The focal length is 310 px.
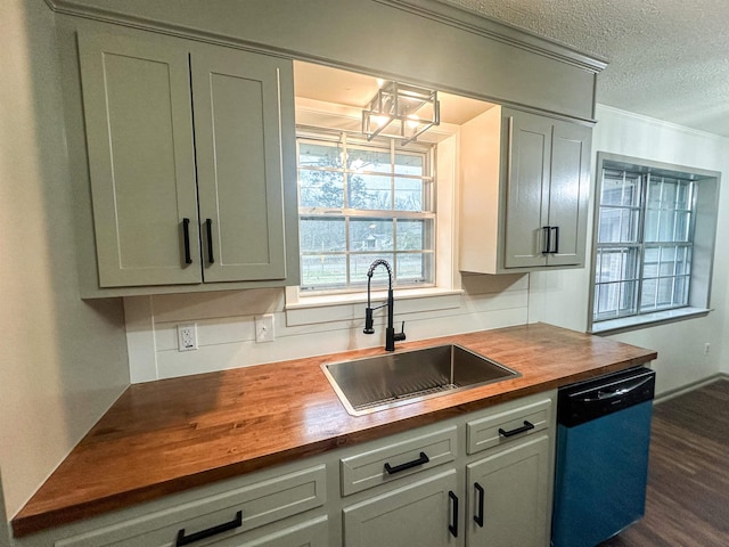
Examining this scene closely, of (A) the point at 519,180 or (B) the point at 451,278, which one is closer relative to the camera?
(A) the point at 519,180

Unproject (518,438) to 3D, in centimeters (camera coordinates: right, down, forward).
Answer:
(64, 68, 128)

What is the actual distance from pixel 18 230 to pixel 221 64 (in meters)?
0.77

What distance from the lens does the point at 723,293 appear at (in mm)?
3318

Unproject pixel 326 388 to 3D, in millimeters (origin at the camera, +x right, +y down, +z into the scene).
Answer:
(-158, 474, 1274)

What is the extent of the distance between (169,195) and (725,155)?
488cm

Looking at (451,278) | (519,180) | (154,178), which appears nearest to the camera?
(154,178)

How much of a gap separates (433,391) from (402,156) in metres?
1.42

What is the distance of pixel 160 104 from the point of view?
100 centimetres

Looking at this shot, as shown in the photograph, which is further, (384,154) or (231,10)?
(384,154)

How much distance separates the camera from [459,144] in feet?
6.13

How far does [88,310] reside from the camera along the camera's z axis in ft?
3.34

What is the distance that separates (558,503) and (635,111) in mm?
2936

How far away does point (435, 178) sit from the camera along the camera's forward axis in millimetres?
2012

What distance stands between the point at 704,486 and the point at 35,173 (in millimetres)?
3596

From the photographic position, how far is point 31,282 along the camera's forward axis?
2.54 ft

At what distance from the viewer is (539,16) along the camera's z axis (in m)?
1.44

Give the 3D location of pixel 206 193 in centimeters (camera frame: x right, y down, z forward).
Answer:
(-55, -28, 107)

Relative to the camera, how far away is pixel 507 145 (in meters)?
1.61

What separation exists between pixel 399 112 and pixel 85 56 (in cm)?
115

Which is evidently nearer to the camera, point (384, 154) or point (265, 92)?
point (265, 92)

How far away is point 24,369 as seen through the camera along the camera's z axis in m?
0.72

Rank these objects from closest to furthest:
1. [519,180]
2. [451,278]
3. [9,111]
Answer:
[9,111] < [519,180] < [451,278]
